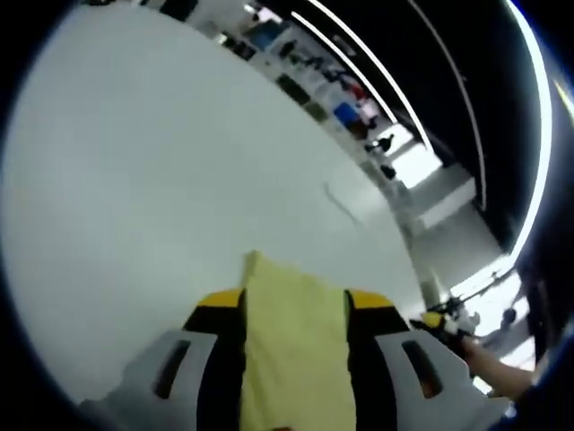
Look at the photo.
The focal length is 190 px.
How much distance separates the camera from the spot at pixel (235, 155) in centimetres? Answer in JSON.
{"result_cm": 29.0}

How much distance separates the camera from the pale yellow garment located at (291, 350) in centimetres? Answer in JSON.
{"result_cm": 16.4}

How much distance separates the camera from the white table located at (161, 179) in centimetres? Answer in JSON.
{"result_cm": 17.0}

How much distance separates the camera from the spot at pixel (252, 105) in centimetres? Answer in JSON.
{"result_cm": 45.5}

